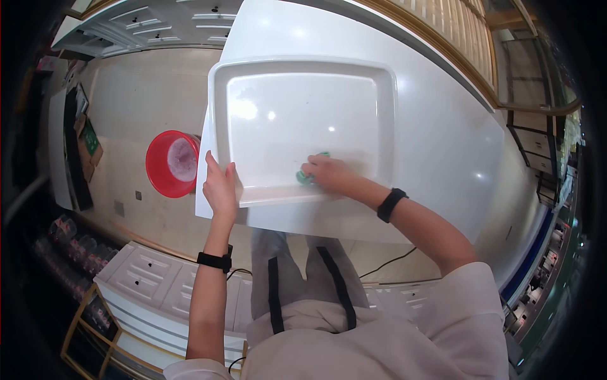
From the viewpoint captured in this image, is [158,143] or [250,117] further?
[158,143]

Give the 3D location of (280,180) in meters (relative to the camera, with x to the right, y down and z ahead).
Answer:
(-0.041, -0.024, 0.445)

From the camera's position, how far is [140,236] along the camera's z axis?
43.54 inches

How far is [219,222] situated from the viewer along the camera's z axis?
34.4cm

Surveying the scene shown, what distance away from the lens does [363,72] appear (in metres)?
0.394

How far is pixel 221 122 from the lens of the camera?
0.388 metres

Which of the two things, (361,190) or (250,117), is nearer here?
(361,190)

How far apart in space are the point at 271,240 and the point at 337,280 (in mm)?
389

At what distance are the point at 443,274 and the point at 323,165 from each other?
0.971 feet

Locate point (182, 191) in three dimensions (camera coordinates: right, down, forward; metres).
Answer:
(-0.600, 0.004, 0.877)

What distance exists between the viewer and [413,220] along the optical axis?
252 millimetres

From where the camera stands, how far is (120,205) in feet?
3.512

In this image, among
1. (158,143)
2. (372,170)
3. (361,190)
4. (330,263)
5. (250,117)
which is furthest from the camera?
(158,143)

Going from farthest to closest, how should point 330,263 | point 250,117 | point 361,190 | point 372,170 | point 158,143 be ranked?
1. point 158,143
2. point 330,263
3. point 372,170
4. point 250,117
5. point 361,190

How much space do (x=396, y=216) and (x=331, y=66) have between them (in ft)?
1.162

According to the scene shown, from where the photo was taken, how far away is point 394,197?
0.300m

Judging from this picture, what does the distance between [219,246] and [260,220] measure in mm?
160

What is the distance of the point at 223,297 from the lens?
0.959 ft

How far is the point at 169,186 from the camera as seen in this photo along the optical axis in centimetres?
84.8

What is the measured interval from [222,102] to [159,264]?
51.77 inches

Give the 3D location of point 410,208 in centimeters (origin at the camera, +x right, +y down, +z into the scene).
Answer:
(17.4, 2.8, 26.7)

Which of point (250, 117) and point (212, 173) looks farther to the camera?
point (250, 117)

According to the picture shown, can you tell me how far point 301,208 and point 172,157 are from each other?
92.7 cm
